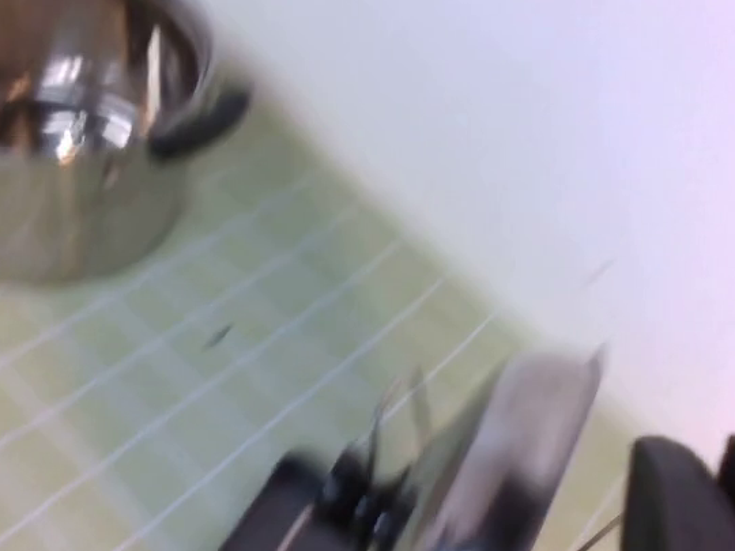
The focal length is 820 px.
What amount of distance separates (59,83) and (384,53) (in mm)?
256

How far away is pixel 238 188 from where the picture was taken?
2.168 ft

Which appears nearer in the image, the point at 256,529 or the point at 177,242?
the point at 256,529

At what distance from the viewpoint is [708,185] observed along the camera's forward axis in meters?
0.480

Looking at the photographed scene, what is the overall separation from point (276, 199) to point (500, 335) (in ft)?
0.682

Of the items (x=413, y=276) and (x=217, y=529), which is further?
(x=413, y=276)

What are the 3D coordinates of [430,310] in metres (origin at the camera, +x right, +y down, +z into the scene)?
(0.047, 0.026, 0.607)

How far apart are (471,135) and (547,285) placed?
4.87 inches

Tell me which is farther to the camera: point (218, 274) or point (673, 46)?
point (218, 274)

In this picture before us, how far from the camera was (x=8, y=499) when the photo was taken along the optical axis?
47.4 cm

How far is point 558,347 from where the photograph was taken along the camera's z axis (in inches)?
24.17

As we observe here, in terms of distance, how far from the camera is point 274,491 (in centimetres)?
49.4

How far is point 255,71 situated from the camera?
2.323ft

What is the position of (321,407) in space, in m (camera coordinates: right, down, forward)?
(-0.029, 0.086, 0.535)

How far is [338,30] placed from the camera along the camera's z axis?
616 mm

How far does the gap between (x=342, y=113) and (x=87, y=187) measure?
22.3 centimetres

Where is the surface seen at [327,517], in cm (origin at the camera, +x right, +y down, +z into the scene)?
(-2.3, 14.2, 48.4)

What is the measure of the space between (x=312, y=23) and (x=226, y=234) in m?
0.173

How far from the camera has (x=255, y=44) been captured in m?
0.689

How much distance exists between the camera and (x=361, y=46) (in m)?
0.609

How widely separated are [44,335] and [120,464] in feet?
0.348
